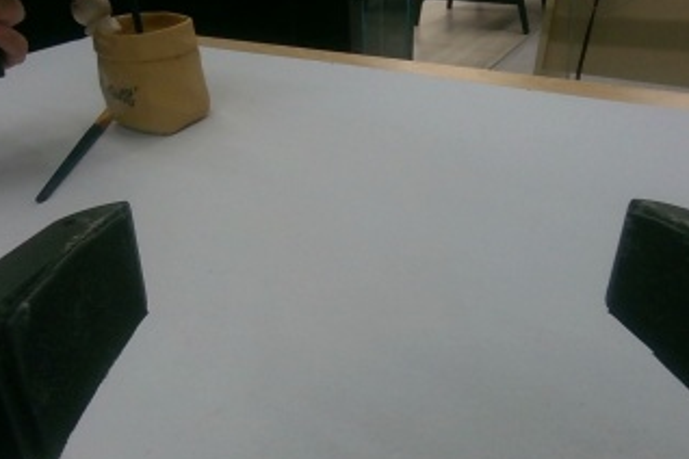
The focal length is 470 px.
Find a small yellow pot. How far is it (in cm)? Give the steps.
Location: (150, 72)
Edges: (100, 83), (199, 63)
Size in pixels = √((199 − 100)² + (83 − 63)²) = 101 px
Physical size ≈ 7.9 cm
Depth = focal length × physical size / size in pixels = 470 × 7.9 / 101 = 36.8 cm
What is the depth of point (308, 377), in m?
0.18
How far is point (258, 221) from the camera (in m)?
0.27
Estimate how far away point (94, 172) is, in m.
0.33
